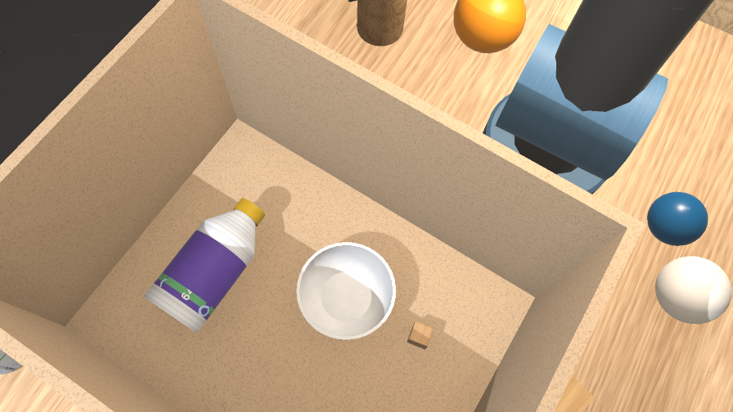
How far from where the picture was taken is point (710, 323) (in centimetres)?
61.5

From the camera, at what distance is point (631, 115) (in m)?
0.518

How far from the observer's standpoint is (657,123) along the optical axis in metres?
0.700

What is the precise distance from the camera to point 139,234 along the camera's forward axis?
0.623 m

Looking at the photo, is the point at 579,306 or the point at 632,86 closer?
the point at 579,306

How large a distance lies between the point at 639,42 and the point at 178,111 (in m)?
0.401

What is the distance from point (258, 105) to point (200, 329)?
0.767 feet

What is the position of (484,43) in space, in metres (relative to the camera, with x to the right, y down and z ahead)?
(0.135, -0.186, 0.683)

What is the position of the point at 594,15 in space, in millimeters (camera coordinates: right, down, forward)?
(177, -148, 463)

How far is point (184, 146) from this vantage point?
608mm

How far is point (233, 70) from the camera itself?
1.886ft

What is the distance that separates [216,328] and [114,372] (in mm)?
107

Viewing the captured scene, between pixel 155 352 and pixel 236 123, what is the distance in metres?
0.263

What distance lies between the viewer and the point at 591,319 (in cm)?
38.9

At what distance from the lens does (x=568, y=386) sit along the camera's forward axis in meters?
0.587

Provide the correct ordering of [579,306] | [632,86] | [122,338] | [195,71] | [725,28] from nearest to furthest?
[579,306]
[632,86]
[195,71]
[122,338]
[725,28]

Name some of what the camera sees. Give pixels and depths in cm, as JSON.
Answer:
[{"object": "block", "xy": [420, 335], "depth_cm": 57.8}, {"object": "bowl", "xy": [346, 291], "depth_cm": 60.7}, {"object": "ball", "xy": [677, 218], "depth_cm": 60.0}, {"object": "bottle", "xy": [207, 266], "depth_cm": 55.5}]

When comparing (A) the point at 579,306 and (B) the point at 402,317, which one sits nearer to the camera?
(A) the point at 579,306
